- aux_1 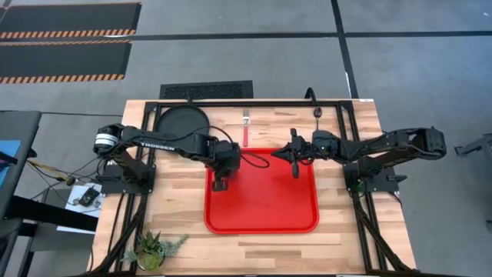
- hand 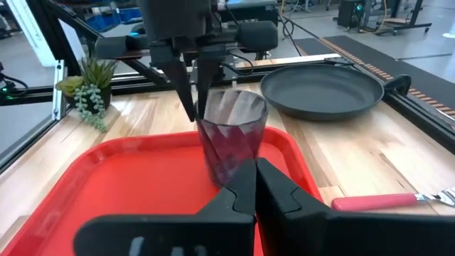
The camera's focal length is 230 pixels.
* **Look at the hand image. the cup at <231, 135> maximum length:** 4.9 inches
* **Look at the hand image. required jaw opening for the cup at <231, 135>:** 2.9 inches
